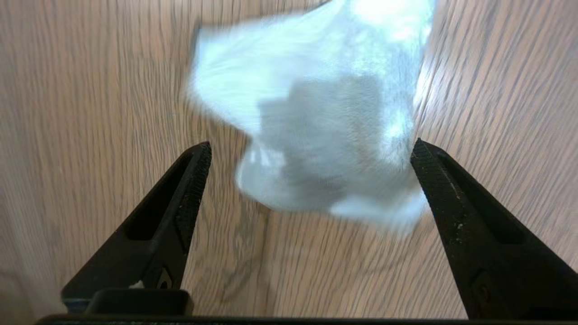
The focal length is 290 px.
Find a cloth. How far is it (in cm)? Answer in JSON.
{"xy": [316, 90], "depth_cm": 22.4}
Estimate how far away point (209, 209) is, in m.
0.294
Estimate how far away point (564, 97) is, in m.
0.215
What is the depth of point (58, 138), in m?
0.292
